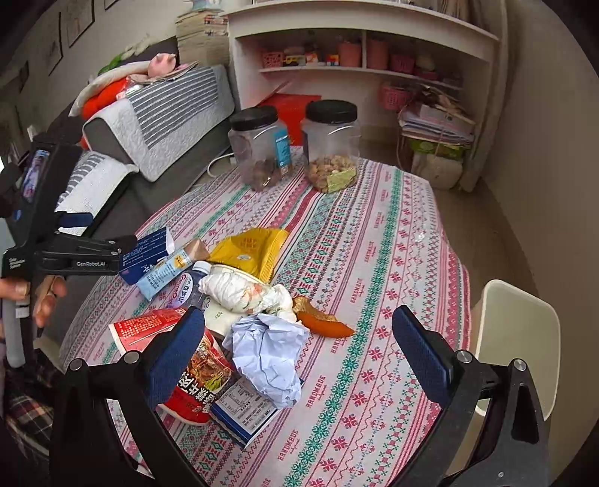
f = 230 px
Question: Report the depth value at pixel (x=260, y=316). In mm, please.
Answer: 205 millimetres.

Question: Could you estimate how far pixel (x=180, y=198) is from the camera in mm?
Answer: 493 millimetres.

Question: Camera distance of pixel (x=255, y=185) in mm?
Answer: 464 millimetres.

Question: Which one is more distant from the lens: pixel (x=120, y=350) or pixel (x=394, y=220)?
Answer: Pixel (x=394, y=220).

